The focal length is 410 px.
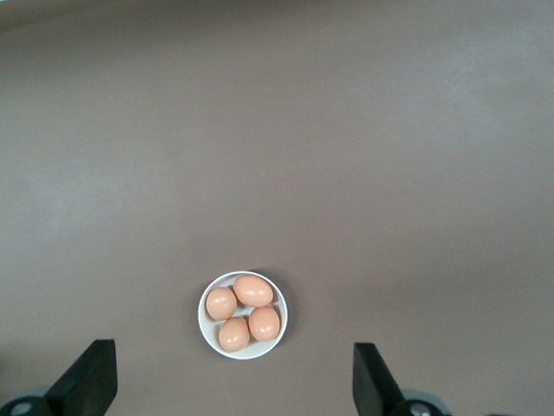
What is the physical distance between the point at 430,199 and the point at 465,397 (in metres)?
0.29

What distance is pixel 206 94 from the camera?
57.6 cm

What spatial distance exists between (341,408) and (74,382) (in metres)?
0.56

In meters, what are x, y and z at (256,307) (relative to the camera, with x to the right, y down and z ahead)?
(-0.028, 0.136, 0.554)

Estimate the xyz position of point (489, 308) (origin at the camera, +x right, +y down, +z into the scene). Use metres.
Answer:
(0.308, 0.146, 0.594)

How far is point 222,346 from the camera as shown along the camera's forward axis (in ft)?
1.78

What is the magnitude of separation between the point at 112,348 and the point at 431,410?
0.11 m

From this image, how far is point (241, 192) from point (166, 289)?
0.18m

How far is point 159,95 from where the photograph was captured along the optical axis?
0.57 m

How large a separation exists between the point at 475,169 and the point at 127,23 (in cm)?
54.4

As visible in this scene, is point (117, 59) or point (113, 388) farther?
point (117, 59)

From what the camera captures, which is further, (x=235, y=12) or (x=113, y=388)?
(x=235, y=12)

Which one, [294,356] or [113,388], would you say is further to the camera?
[294,356]

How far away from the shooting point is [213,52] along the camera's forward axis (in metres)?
0.57

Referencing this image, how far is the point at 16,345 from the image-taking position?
0.58 meters

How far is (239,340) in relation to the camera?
536 mm

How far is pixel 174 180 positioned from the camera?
1.902ft

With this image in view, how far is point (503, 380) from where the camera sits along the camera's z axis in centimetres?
59.7

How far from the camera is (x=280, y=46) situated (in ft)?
1.89

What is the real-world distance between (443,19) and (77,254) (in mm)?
628

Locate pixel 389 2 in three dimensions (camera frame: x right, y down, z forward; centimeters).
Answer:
(16.0, -29.4, 57.6)
